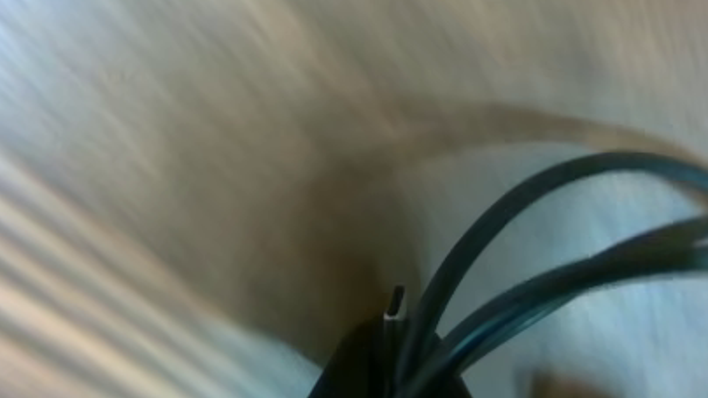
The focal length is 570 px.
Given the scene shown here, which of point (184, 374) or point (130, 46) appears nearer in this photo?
point (130, 46)

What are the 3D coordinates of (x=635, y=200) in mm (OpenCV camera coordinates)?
(52, 0, 101)

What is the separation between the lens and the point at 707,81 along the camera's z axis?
94mm

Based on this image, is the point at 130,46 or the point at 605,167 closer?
the point at 130,46

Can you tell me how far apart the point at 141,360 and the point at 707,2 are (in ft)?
0.356

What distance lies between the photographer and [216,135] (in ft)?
0.267

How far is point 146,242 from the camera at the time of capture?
86mm

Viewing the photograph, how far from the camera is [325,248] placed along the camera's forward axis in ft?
0.301

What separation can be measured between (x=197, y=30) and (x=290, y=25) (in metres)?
0.012

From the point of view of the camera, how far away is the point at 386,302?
99 millimetres

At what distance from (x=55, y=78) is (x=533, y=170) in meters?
0.072

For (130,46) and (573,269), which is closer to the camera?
(130,46)

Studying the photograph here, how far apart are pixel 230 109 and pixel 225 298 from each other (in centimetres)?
3.1

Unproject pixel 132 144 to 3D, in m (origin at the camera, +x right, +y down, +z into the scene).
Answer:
(-0.030, -0.008, 0.079)

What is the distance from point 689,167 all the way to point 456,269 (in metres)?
0.048

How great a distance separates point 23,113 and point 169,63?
0.019 m

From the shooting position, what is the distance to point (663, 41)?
3.51 inches

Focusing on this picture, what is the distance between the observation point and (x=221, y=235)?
0.088m

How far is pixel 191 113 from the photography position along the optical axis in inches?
3.12

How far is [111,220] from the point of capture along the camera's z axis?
8.3cm

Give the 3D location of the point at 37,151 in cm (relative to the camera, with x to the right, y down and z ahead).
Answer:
(-4.2, -0.6, 7.8)
